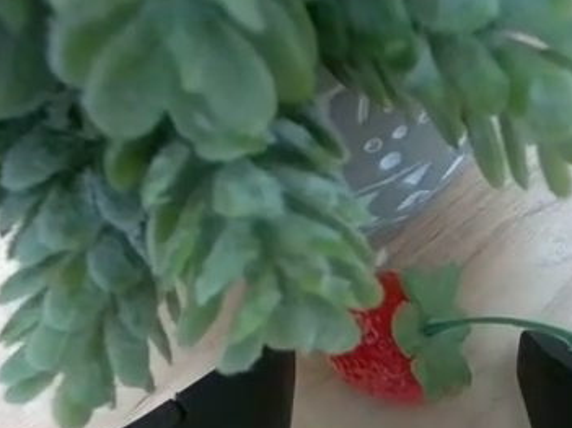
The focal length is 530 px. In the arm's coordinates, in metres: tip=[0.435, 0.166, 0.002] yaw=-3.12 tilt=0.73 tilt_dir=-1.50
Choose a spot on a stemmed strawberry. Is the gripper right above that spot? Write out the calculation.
Stemmed strawberry: pixel (383, 357)
Going straight down, the gripper lands at: (411, 358)
Gap right in the image ≈ -0.006 m
Gap up in the image ≈ 0.000 m
Image right, in the arm's axes = (cos(yaw), sin(yaw)) = (cos(-3.12), sin(-3.12)) = (-1.000, -0.022)
Image up, in the arm's axes = (-sin(yaw), cos(yaw)) = (0.022, -1.000)
Move = gap right × image right + gap up × image up = -0.006 × (-1.000, -0.022) + 0.000 × (0.022, -1.000) = (0.006, 0.000) m
New position = tip + move = (0.435, 0.166) + (0.006, 0.000) = (0.441, 0.166) m
Distance to move = √(0.006² + 0.000²) = 0.006 m
Lined up (within 0.02 m)? 0.006 < 0.02, so yes
